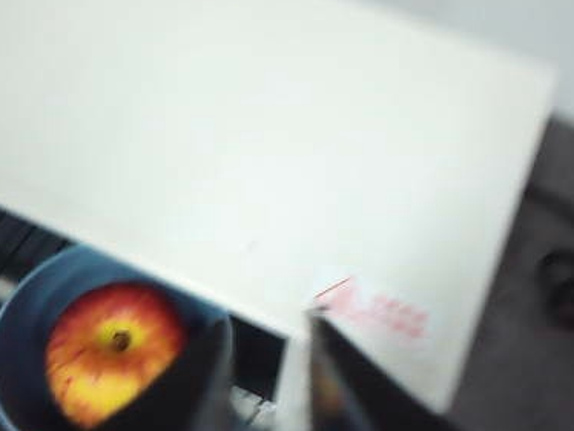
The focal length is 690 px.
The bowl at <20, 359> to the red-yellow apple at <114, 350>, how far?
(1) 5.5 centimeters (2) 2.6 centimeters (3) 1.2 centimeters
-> 1
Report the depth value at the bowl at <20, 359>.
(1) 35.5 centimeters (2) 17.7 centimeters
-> 1
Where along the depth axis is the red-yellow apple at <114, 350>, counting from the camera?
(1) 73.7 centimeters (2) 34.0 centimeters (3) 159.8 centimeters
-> 2
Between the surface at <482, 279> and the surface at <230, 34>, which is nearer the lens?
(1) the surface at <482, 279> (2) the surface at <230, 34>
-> 1
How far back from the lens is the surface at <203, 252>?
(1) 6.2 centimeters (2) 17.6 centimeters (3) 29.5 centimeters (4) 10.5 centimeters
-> 3
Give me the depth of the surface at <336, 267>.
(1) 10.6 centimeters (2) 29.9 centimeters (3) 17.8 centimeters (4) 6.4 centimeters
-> 2
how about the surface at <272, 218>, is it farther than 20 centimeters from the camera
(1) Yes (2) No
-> 1
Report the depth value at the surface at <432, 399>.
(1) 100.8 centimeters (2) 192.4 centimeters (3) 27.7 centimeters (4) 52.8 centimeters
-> 3
